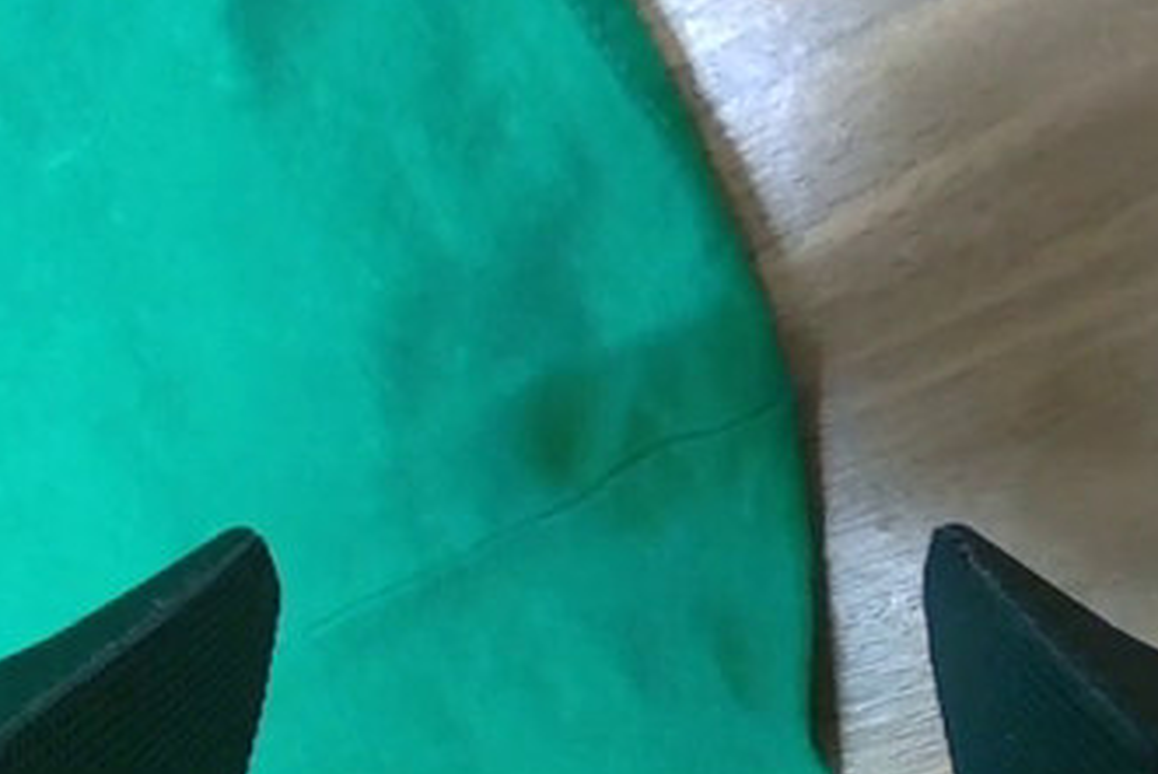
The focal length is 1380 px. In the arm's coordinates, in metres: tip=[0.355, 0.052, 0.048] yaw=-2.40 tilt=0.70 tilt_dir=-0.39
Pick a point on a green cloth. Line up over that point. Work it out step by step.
Green cloth: at (103, 127)
Spot straight below the gripper: (684, 473)
Offset right in the image ≈ -0.084 m
Offset up in the image ≈ 0.044 m
Image right, in the arm's axes = (cos(yaw), sin(yaw)) = (cos(-2.40), sin(-2.40)) = (-0.737, -0.675)
Image up, in the arm's axes = (-sin(yaw), cos(yaw)) = (0.675, -0.737)
Move = offset right × image right + offset up × image up = -0.084 × (-0.737, -0.675) + 0.044 × (0.675, -0.737) = (0.092, 0.024) m
Goal = tip + move = (0.355, 0.052) + (0.092, 0.024) = (0.447, 0.076) m
Length of the move = √(0.092² + 0.024²) = 0.095 m
Already lined up (within 0.02 m)? 0.095 ≥ 0.02, so no
